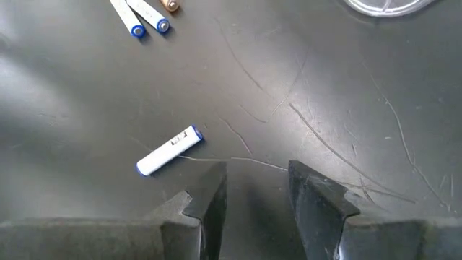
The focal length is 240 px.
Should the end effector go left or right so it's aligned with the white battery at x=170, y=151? left
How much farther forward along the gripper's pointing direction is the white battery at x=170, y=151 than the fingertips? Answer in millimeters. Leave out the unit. 31
